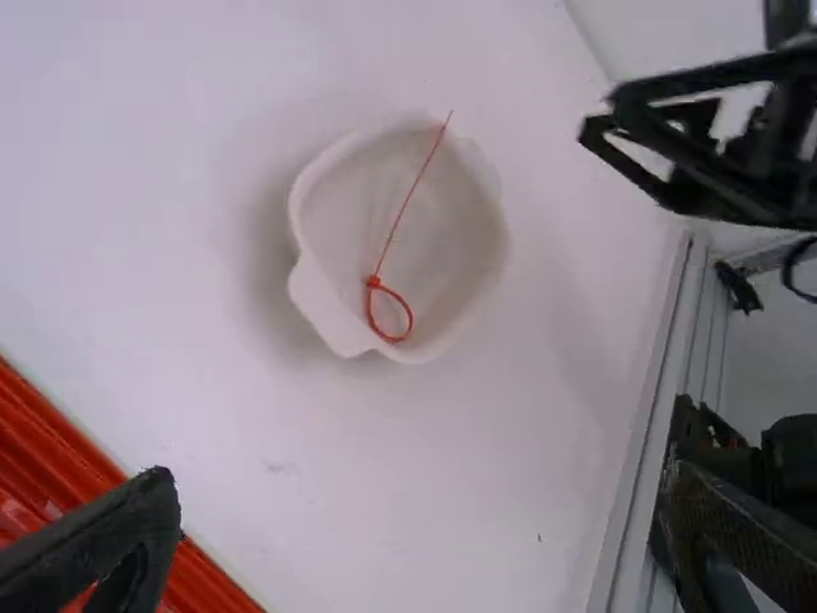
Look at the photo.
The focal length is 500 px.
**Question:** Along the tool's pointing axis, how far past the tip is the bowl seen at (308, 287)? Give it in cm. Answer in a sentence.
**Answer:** The axial distance from the jaws to the bowl seen at (308, 287) is 17.3 cm.

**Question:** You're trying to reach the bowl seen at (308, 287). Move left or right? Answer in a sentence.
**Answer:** To grasp the bowl seen at (308, 287), the jaws have to slide left.

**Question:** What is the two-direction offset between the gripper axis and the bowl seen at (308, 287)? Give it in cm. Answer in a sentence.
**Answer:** To line the gripper up with the bowl seen at (308, 287) in its own frame, it should move 5.9 cm left and 3.3 cm down.

